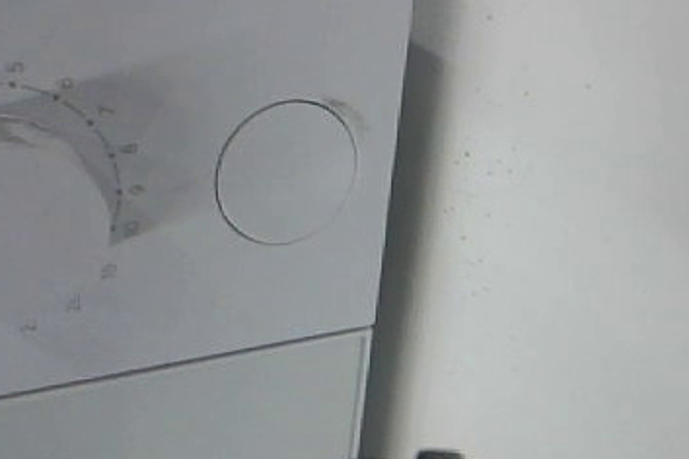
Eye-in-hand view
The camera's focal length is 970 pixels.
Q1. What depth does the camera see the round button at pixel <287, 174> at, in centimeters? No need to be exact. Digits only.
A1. 22

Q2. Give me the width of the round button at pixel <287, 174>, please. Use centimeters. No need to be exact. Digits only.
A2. 3

